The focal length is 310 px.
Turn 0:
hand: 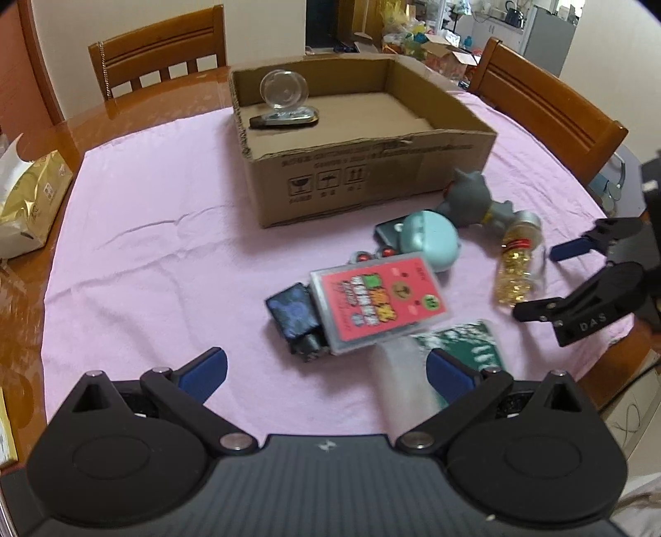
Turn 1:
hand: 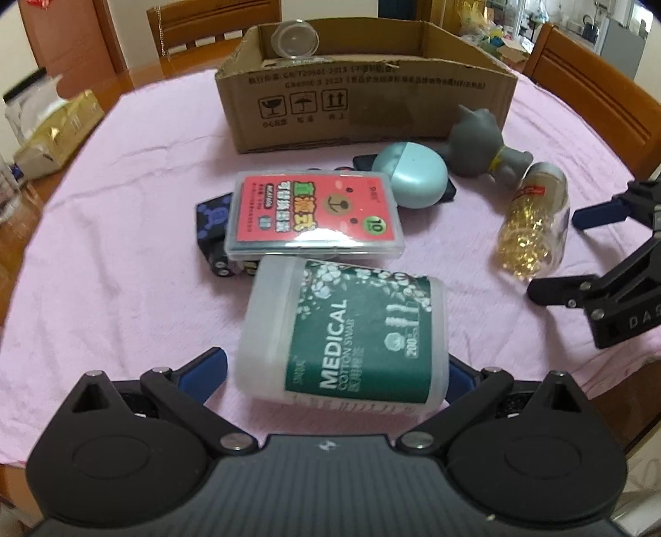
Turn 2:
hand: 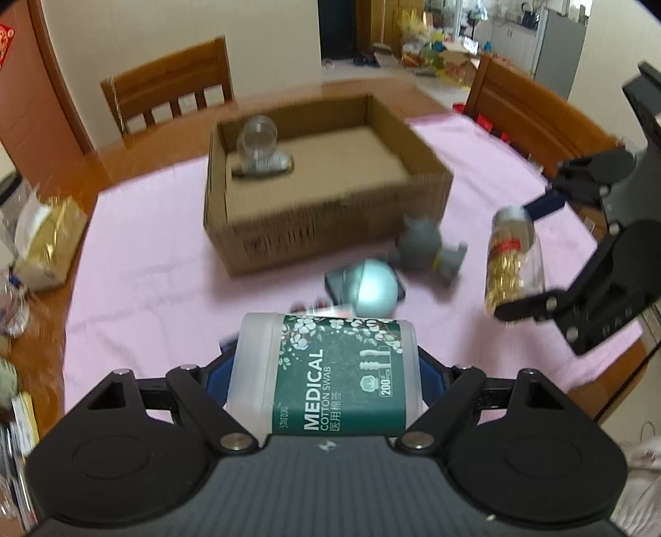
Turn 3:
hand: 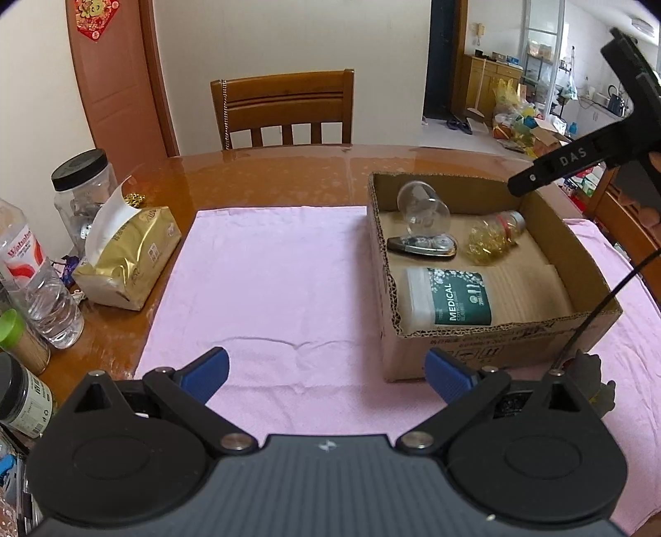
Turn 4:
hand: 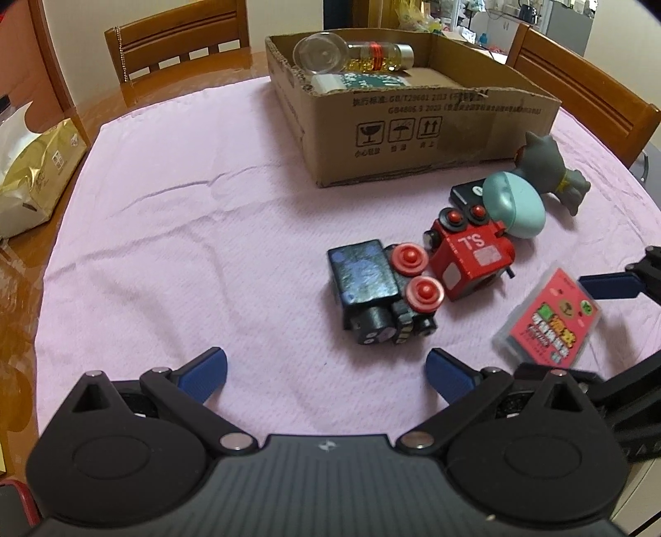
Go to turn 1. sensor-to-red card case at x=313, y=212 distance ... 15.2 centimetres
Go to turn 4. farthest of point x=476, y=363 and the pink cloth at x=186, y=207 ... the pink cloth at x=186, y=207
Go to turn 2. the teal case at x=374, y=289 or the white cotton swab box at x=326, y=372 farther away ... the teal case
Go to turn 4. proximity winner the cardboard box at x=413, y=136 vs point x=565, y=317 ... point x=565, y=317
